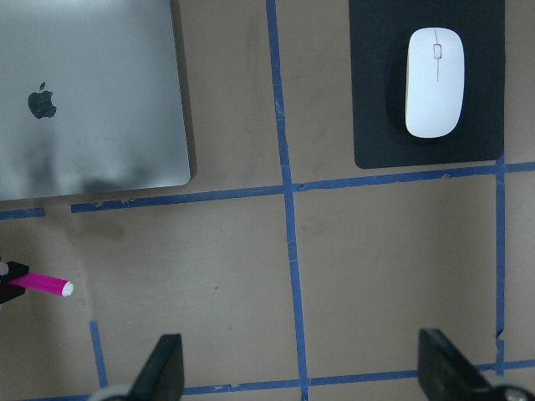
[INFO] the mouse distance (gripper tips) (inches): 14
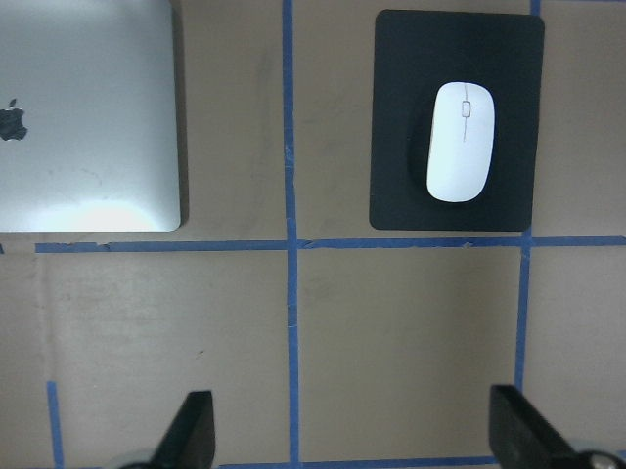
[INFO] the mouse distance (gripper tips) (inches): 13
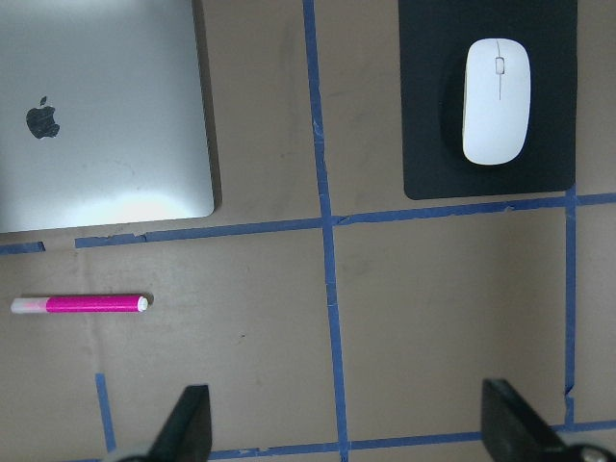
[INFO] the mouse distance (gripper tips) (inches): 13
